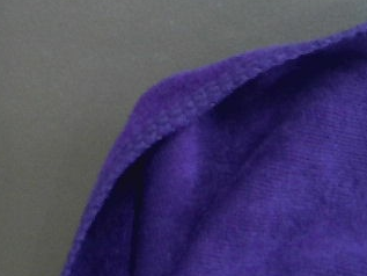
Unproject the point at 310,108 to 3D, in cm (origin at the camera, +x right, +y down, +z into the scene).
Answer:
(3.6, -0.9, 15.9)

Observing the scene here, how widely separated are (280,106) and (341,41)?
0.98 inches

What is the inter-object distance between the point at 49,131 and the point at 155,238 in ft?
0.149

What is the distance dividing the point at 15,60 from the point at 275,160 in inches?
3.24

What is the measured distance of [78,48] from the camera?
161 mm

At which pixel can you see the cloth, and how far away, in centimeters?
(301,222), 15.7 centimeters

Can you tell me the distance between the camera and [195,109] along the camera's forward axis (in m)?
0.150

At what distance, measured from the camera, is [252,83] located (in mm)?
158

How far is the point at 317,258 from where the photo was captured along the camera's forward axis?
15.5cm

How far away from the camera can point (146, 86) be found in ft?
0.541

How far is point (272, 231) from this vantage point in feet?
0.507

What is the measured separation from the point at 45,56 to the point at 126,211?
0.053 m

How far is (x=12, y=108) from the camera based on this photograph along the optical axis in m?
0.160

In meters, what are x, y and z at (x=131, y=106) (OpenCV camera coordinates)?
(-0.016, -0.010, 0.165)

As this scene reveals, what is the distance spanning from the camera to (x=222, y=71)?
0.502 ft
